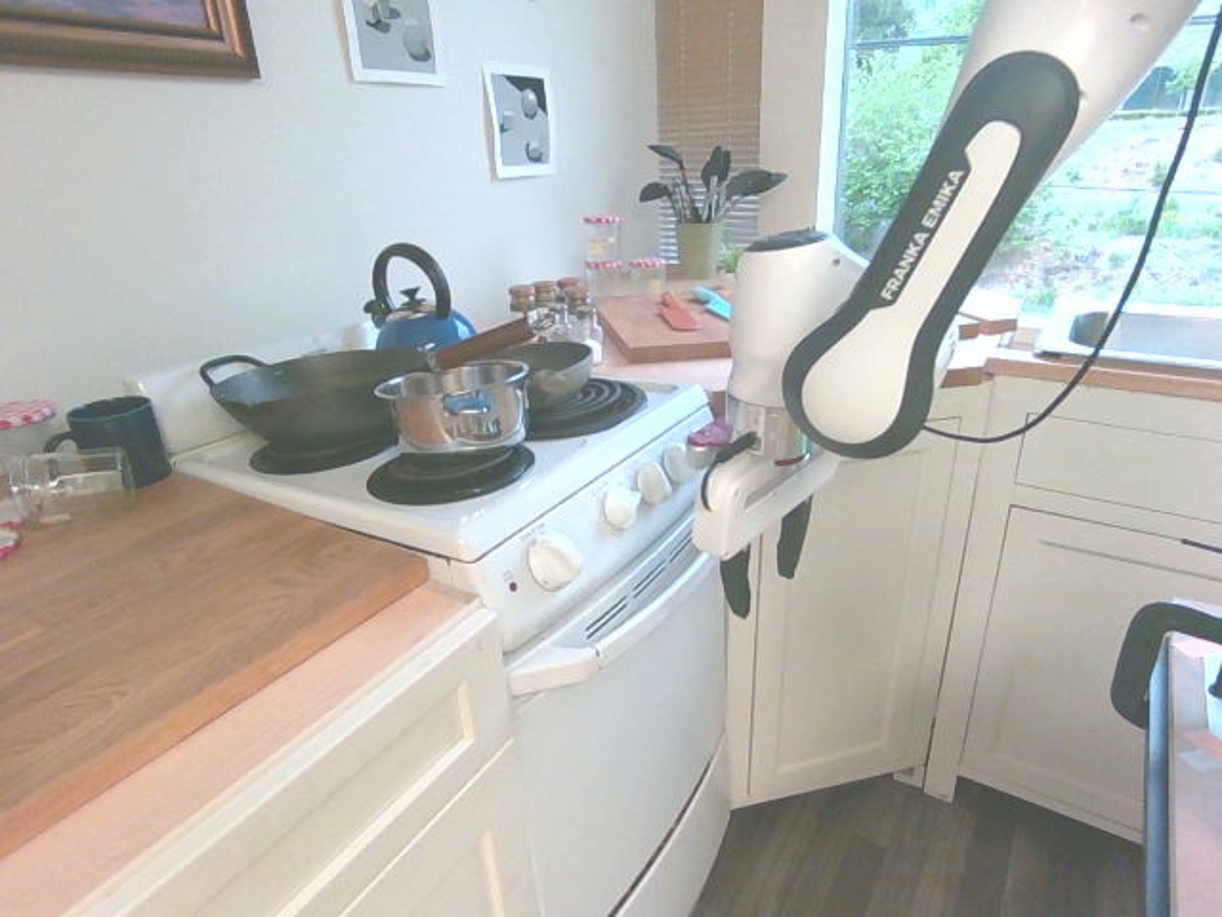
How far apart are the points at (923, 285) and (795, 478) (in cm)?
26.9
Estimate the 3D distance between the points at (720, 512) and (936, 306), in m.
0.24
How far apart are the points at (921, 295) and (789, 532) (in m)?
0.35
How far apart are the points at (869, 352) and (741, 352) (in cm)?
15.0
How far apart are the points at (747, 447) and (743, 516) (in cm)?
5.9
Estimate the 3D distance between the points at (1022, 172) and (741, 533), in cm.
34.2
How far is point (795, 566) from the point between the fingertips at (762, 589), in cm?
4.5
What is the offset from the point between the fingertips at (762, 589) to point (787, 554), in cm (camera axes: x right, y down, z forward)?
2.8, -3.3, 1.4
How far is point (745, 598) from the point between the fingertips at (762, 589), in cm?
5.6
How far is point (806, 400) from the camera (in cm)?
51.2
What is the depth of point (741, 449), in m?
0.63
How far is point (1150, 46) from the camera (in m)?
0.42
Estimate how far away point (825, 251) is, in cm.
57.2
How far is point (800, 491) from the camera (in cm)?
71.4
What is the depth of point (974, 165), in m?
0.43
